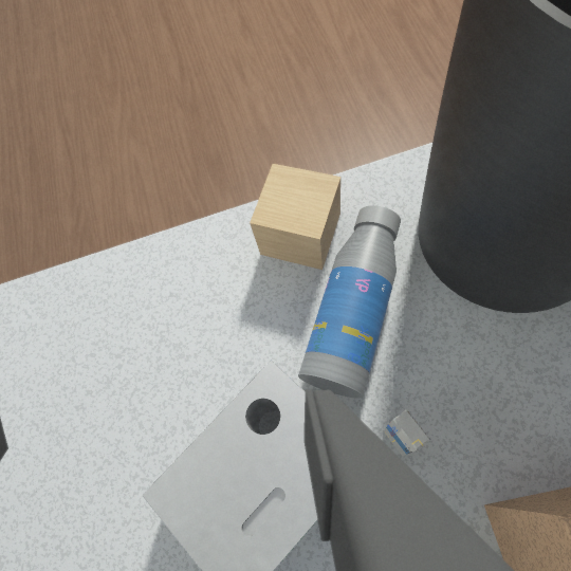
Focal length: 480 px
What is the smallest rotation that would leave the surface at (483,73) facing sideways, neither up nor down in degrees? 2
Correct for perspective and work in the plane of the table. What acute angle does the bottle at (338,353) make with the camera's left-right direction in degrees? 72
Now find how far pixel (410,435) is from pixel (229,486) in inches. 3.9
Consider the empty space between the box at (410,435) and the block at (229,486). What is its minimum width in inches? 0.7
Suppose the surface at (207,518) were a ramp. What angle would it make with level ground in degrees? 0
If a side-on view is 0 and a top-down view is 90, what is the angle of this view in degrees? 67
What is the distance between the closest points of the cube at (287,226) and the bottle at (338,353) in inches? 0.4
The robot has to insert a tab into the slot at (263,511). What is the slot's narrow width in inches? 0.3
